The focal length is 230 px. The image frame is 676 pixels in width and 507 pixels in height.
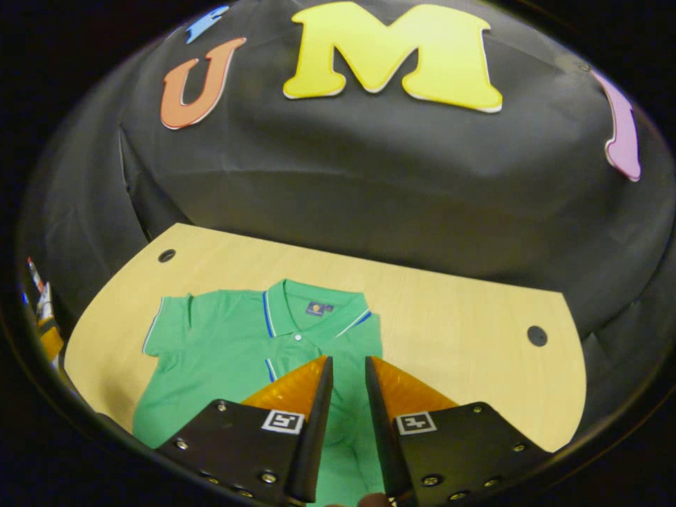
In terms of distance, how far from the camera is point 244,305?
1.159 ft

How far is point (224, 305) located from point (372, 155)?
1.248 ft

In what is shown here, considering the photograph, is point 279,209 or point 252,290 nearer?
point 252,290

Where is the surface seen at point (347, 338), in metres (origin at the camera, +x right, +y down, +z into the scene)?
(0.013, 0.141, 0.310)

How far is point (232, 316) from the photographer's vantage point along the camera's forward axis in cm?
33.3

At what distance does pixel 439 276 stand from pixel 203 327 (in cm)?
45.5

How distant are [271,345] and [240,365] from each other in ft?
0.194

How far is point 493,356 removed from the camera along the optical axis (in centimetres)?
25.9

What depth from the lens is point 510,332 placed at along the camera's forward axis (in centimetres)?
29.1

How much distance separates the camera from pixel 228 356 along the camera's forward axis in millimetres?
268

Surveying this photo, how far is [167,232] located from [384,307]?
66.6cm

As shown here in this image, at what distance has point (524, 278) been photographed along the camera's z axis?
374 millimetres

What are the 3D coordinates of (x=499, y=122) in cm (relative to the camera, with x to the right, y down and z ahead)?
(23.8, -23.0, 21.8)

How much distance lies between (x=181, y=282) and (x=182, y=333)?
0.145 meters

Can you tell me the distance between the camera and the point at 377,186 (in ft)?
1.207

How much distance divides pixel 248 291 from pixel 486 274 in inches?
18.97

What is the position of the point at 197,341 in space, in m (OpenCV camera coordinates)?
(-0.227, 0.154, 0.283)

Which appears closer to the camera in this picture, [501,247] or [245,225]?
[501,247]

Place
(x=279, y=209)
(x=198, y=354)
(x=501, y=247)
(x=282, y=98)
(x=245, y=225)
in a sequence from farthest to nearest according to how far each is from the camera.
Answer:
(x=245, y=225)
(x=279, y=209)
(x=501, y=247)
(x=282, y=98)
(x=198, y=354)

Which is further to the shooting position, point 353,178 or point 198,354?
point 353,178

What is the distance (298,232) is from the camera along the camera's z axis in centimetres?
49.3

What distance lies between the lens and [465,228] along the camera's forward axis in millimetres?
356

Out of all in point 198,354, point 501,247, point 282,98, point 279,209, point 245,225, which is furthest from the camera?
point 245,225
